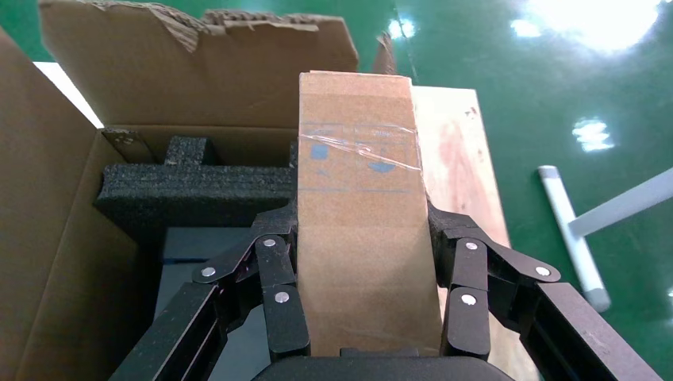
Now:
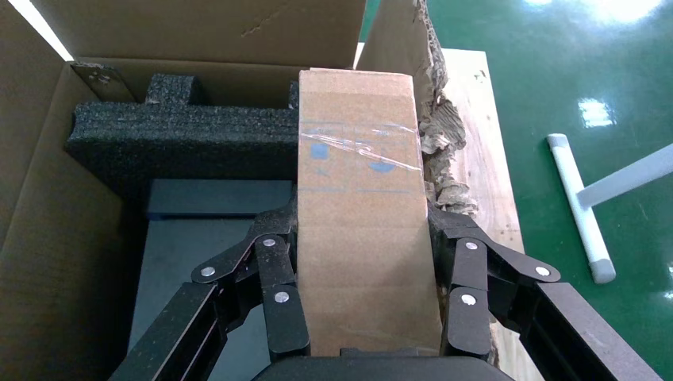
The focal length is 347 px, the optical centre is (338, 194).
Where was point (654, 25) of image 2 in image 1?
[635, 61]
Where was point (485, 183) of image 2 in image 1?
[478, 215]
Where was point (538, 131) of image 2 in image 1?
[529, 163]
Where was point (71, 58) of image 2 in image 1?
[102, 126]
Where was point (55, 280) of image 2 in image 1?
[81, 322]
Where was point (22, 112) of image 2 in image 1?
[64, 178]
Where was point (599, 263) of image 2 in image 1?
[593, 293]
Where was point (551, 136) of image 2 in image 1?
[541, 167]
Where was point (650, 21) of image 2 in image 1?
[631, 58]
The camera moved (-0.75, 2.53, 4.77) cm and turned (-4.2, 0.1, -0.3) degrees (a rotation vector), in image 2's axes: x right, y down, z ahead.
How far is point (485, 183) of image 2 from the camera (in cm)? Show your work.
Same point in image 1: (478, 215)
Lens distortion: small
Corrected for the turn = (478, 215) rotated by (4.2, -0.1, 0.3) degrees = (477, 190)
Shift in x = 477 − 485 = -8 px, too small to triangulate
Depth ≈ 118.9 cm
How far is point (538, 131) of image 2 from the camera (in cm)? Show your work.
Same point in image 1: (529, 163)
Lens distortion: small
Corrected for the turn = (529, 163) rotated by (4.2, -0.1, 0.3) degrees = (530, 138)
Shift in x = 530 − 538 = -8 px, too small to triangulate
Depth ≈ 146.2 cm
